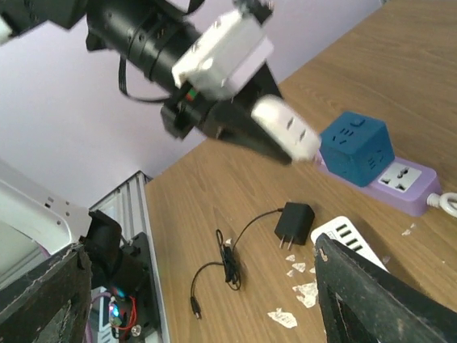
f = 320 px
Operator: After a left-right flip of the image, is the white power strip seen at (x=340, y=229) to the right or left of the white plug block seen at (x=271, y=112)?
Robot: Left.
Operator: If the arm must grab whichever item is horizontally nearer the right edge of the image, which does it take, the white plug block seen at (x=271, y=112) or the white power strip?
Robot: The white power strip.
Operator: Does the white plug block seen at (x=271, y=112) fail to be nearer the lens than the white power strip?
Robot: No.
